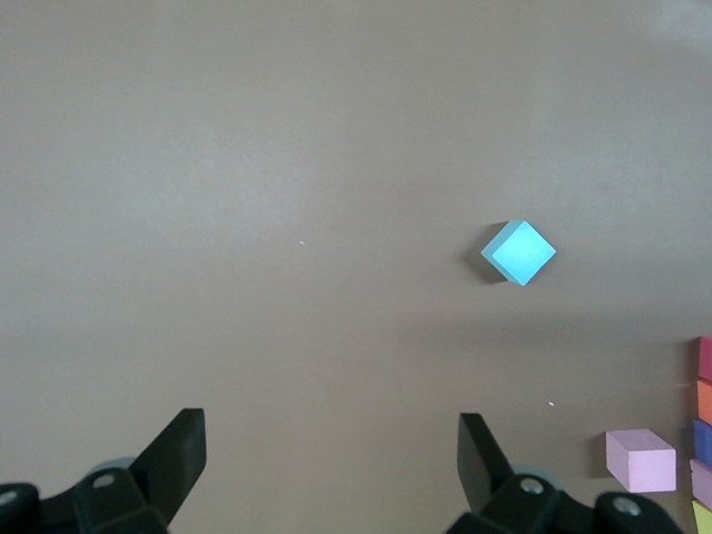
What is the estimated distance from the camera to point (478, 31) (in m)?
0.576

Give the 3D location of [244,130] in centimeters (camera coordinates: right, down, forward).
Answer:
(-16.0, -19.5, 59.5)

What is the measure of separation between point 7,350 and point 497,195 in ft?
2.463

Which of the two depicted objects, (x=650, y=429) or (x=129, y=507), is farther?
(x=650, y=429)

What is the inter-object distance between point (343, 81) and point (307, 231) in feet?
0.691

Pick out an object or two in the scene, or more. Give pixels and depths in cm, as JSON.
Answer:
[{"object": "light blue block", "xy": [520, 251], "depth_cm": 55.1}]

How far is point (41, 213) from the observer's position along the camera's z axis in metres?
0.611

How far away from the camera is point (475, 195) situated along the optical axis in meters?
0.601

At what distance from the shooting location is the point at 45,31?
583 millimetres

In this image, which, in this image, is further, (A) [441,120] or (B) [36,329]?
(B) [36,329]

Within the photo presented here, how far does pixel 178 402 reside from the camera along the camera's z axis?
640 mm

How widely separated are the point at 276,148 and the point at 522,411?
520 mm

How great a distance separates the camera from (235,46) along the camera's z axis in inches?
22.92

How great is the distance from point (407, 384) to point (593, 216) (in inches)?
14.02

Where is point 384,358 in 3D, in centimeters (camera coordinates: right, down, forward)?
(3.6, 12.7, 62.9)

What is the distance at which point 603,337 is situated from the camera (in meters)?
0.621

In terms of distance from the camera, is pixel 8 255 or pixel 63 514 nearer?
pixel 63 514

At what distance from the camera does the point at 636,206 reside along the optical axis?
600 millimetres
